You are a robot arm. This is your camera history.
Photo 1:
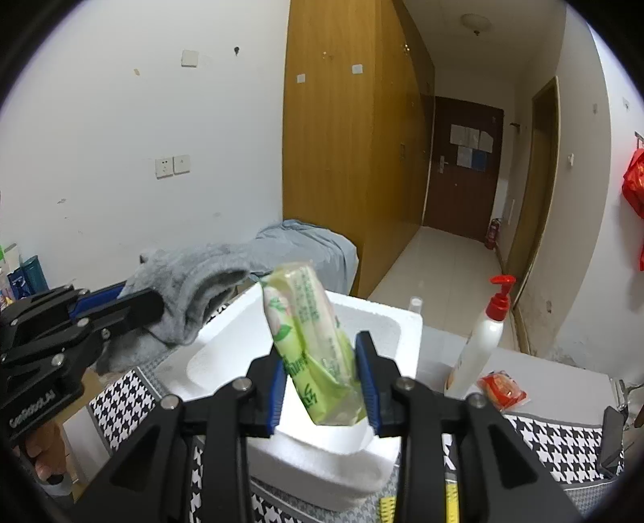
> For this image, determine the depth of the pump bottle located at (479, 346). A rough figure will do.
Approximately 24 centimeters
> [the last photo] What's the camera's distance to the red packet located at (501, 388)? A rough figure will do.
Approximately 27 centimeters
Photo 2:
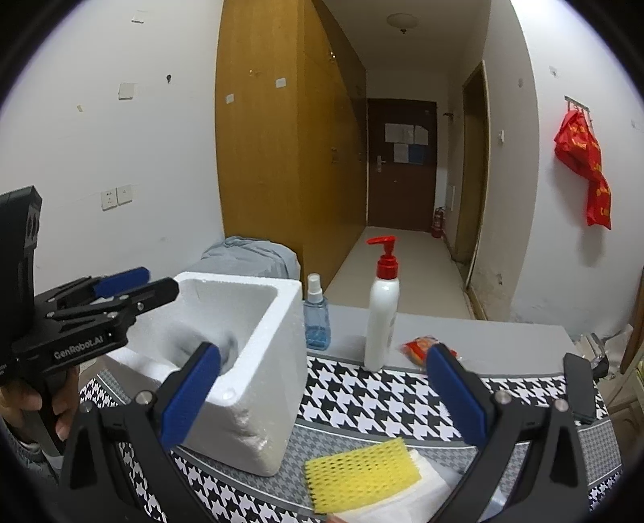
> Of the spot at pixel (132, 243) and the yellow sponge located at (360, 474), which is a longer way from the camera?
The spot at pixel (132, 243)
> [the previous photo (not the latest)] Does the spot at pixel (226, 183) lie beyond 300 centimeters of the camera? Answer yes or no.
No
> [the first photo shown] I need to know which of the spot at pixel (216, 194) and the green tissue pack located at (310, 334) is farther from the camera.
The spot at pixel (216, 194)
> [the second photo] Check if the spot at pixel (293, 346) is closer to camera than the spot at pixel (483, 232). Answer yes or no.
Yes
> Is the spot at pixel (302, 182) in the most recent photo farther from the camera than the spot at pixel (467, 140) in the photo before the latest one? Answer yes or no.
No
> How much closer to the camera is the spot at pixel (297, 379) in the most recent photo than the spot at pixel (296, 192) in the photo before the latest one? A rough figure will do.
123 centimeters
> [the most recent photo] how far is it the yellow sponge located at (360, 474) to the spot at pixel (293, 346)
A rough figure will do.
Approximately 16 centimeters
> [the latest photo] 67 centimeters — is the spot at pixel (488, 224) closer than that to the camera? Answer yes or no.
No
